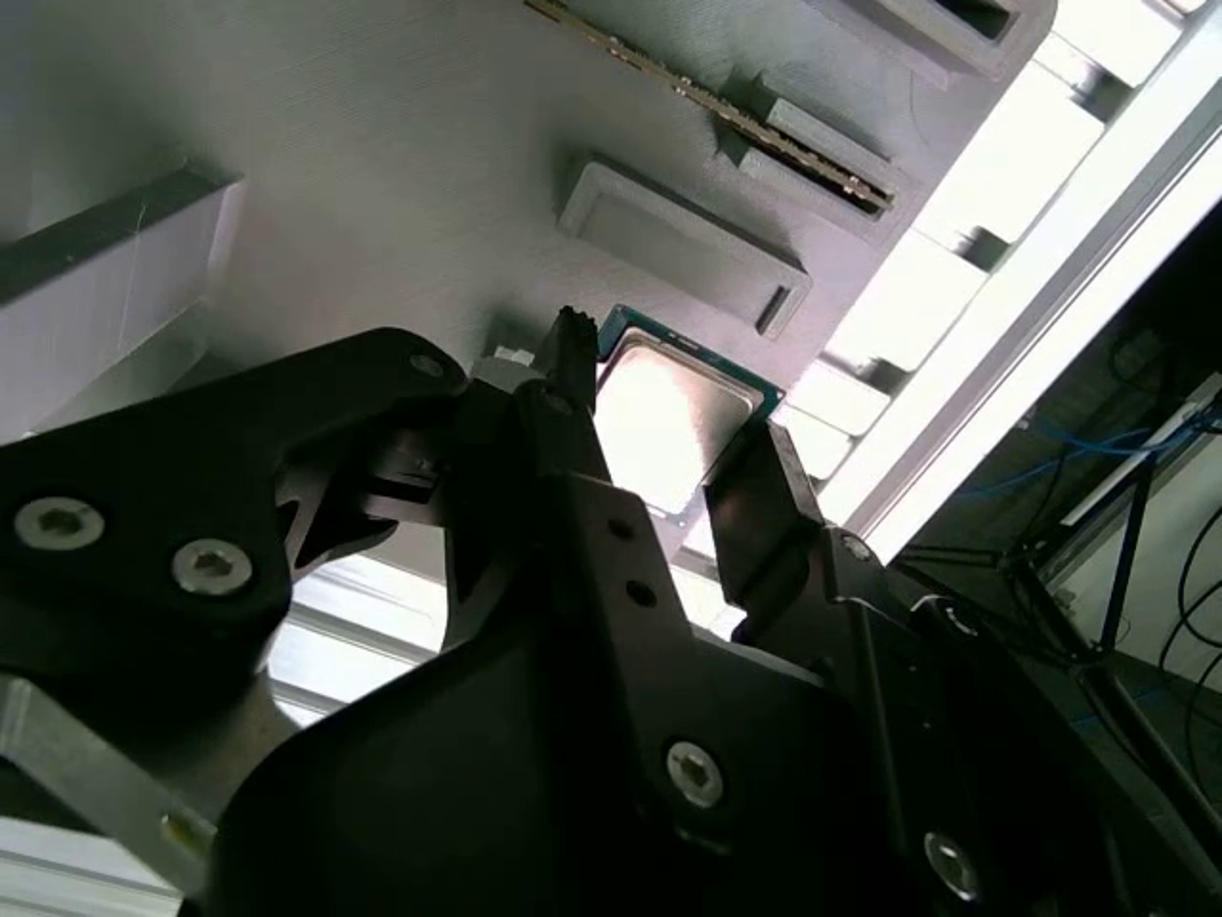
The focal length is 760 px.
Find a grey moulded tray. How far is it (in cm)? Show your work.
Location: (655, 230)
Endpoints: (573, 187), (797, 307)
Apparent span = √((797 - 573)² + (307 - 187)²) = 254 px
True span ≈ 5.8 cm
Depth = focal length × true span / apparent span = 760 × 5.8 / 254 = 17.4 cm
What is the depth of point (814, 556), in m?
0.121
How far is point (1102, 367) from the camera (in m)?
1.147
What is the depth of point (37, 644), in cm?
6.3
